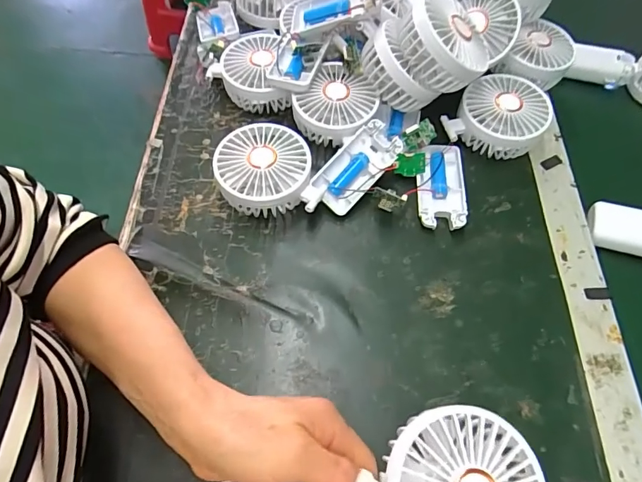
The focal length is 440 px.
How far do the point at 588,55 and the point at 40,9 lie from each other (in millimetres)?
2248

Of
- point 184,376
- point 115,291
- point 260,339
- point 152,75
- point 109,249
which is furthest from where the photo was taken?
point 152,75

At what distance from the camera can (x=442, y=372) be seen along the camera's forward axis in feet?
1.136

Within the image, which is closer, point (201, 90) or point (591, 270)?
point (591, 270)

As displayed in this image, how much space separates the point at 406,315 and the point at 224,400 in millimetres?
185

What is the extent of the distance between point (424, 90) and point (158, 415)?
1.140 ft

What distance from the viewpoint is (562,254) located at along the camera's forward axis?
404 millimetres

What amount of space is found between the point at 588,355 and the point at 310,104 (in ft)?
1.106

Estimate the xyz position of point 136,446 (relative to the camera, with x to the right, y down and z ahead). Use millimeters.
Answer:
(-133, 148, 314)

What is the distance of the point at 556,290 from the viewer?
0.388 m

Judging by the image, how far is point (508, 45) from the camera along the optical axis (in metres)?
0.437

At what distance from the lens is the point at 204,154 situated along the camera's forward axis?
1.478 ft

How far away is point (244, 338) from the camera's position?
35.6cm

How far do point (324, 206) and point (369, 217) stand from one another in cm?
4.5

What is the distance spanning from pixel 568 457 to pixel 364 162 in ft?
0.949

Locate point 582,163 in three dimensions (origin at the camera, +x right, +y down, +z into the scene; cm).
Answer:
(36.9, -10.9, 61.6)

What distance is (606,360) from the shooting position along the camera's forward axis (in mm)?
356

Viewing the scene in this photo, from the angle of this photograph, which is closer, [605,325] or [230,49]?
[605,325]

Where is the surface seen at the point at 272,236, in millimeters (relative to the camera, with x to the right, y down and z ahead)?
(-45, -4, 405)

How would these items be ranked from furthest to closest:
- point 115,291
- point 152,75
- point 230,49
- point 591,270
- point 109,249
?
point 152,75
point 230,49
point 591,270
point 109,249
point 115,291

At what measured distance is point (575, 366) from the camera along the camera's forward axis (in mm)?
355

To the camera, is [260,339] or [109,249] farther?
[260,339]

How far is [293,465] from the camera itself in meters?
0.215
